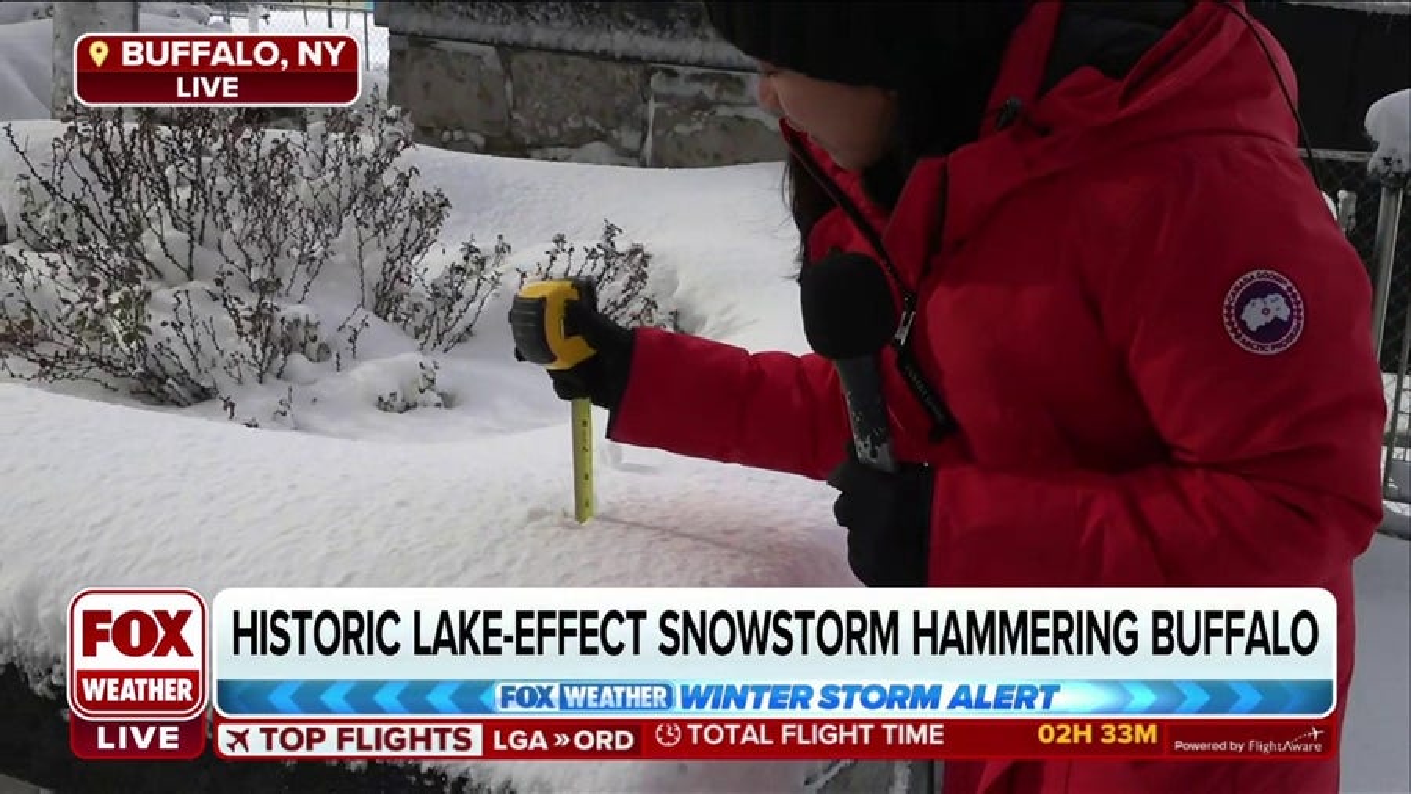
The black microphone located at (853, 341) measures 0.07 m across.
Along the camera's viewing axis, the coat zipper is 1.63 m out.
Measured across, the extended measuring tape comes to 0.07 m.
